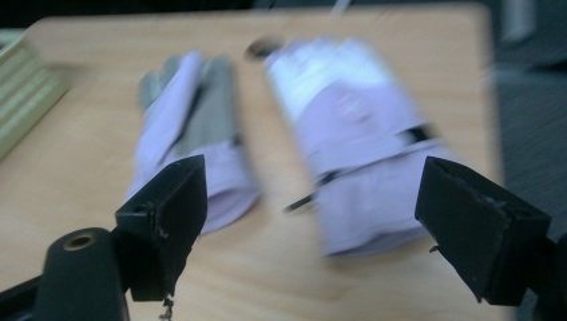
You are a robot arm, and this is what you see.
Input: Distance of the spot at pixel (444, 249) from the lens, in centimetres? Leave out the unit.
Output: 8.4
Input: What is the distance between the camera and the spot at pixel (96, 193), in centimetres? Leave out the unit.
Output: 29.6
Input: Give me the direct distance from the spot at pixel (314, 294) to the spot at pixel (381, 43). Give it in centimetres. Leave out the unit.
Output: 28.6
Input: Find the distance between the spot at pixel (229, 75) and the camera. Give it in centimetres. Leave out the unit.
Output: 33.9
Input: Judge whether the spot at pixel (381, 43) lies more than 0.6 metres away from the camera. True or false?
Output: False
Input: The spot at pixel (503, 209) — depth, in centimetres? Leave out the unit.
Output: 6.5
